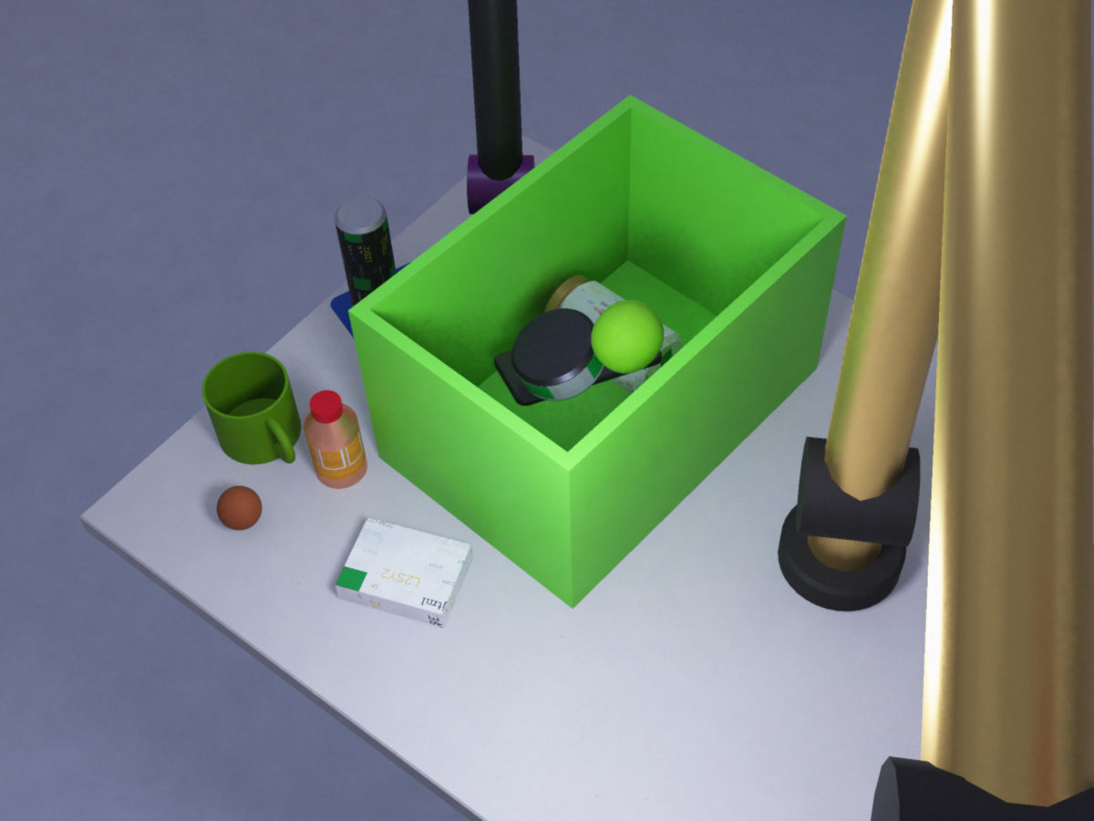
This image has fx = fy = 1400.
The camera is separated from the box at pixel 405,572 by 1.29 m.
The picture puts the mug at pixel 251,395 at a depth of 1.44 m.
The distance from the camera to the can at pixel 365,245 comes out to 1.43 m.
In the real scene, the surface at 682,228 and the mug at pixel 251,395 are separated by 0.48 m, point to point.
